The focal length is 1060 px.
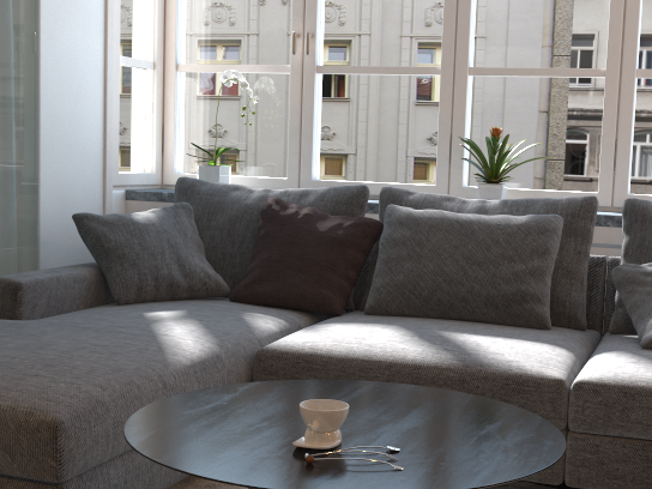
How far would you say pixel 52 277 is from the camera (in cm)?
363

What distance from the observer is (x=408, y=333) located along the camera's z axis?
3.36 metres

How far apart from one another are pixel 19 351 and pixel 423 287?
4.70ft

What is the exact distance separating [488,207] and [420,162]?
5829 centimetres

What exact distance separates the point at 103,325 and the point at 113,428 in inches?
33.3

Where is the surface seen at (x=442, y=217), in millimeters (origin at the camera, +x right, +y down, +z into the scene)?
(421, -96, 3800)

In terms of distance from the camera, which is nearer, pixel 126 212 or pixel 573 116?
pixel 126 212

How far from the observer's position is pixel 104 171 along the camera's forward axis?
455cm

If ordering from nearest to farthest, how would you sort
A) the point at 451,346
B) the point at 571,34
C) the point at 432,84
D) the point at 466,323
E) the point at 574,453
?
the point at 574,453
the point at 451,346
the point at 466,323
the point at 571,34
the point at 432,84

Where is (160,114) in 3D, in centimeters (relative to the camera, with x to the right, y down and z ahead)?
(-76, -60, 496)

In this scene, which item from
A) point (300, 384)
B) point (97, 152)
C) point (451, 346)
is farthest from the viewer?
point (97, 152)

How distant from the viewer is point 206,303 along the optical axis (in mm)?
3851

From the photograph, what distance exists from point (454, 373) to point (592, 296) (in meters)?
0.99

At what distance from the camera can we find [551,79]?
5825 cm

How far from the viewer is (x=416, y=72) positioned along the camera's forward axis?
4.57 metres

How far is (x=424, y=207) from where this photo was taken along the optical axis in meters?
3.95

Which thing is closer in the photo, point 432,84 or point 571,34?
point 571,34

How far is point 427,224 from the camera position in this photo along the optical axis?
3791mm

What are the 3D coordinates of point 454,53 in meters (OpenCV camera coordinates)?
(0.55, -0.81, 4.50)

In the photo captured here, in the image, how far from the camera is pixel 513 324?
3576 mm

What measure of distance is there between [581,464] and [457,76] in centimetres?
207

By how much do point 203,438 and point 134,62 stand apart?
10.2 feet
